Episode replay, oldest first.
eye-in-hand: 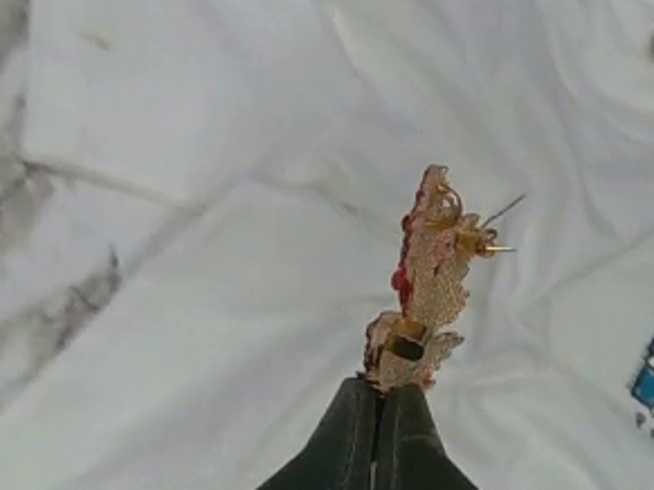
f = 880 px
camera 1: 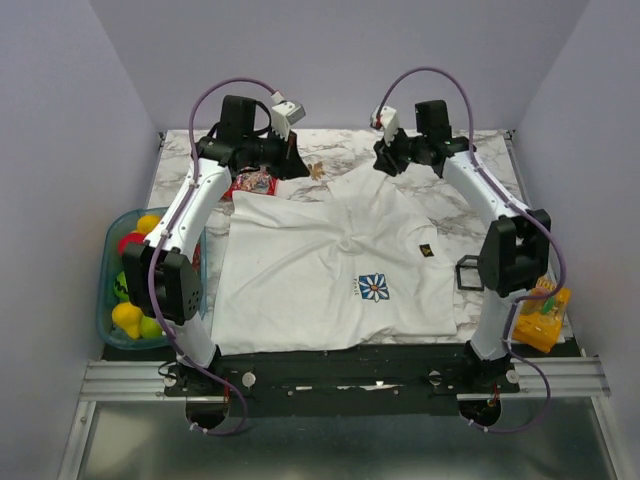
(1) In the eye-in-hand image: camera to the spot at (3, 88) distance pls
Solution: 41.3 centimetres
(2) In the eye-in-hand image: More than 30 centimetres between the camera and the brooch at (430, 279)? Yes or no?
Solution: No
